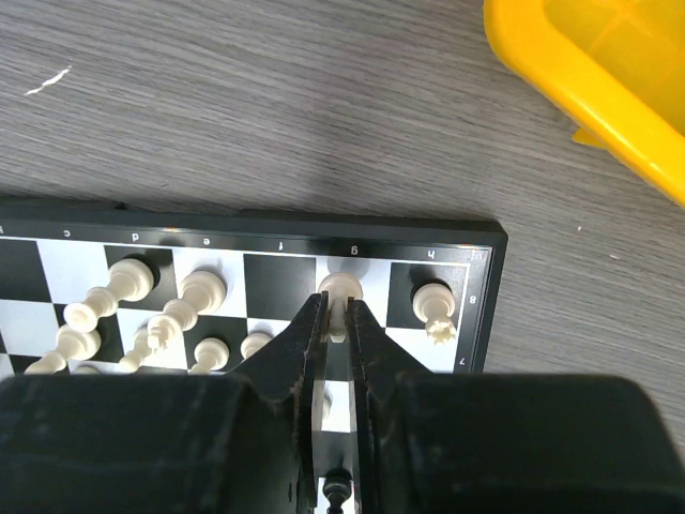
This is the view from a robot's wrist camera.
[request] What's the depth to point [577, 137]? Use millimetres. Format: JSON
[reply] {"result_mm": 154}
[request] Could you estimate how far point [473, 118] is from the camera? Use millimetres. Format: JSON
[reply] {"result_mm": 167}
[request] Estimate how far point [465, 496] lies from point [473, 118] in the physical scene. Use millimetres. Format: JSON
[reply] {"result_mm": 162}
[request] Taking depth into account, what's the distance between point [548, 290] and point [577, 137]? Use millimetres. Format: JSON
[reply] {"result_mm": 71}
